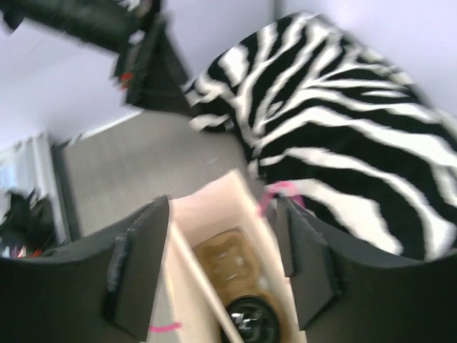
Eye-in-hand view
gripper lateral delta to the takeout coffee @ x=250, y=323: 3.3 cm to the right.
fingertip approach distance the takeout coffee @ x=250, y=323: 0.9 cm.
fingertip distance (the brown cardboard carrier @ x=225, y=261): 42.5 cm.
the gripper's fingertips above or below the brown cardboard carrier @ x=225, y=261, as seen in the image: Above.
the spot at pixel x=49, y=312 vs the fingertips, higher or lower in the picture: Lower.
